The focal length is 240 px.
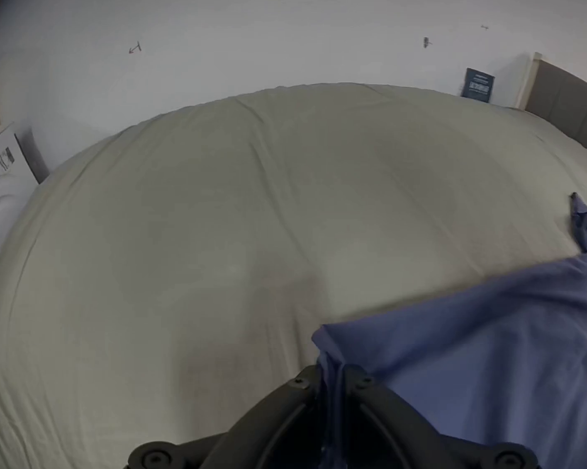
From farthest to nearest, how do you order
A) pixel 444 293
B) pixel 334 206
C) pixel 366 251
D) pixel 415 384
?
pixel 334 206 → pixel 366 251 → pixel 444 293 → pixel 415 384

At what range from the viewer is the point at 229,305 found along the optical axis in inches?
6.21

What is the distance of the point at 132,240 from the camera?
0.219 meters

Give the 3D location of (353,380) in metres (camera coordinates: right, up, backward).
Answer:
(0.021, -0.056, -0.076)

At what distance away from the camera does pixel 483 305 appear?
118 mm

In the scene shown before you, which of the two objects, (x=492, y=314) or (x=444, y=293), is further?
(x=444, y=293)

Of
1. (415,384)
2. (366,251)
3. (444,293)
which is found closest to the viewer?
(415,384)

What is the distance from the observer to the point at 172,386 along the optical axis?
0.398 ft

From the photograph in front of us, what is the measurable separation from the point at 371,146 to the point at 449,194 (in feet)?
0.410

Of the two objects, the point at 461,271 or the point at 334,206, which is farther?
the point at 334,206

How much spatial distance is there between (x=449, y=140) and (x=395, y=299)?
322 millimetres

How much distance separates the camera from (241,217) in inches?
8.54

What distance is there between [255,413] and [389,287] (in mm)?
124

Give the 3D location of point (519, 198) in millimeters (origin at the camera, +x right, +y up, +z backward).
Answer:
(288, 60, -209)

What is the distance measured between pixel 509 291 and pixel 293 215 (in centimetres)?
19.2

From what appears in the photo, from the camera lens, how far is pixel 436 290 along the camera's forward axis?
0.474 feet

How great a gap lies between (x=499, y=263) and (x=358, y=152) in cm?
20.9

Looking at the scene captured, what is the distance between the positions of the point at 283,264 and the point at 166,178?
0.229 m

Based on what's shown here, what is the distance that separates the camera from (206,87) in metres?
0.684

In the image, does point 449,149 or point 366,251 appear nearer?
point 366,251

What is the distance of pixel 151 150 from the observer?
0.391m

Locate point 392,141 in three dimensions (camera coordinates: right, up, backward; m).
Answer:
(0.136, 0.139, -0.306)

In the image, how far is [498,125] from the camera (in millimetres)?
410
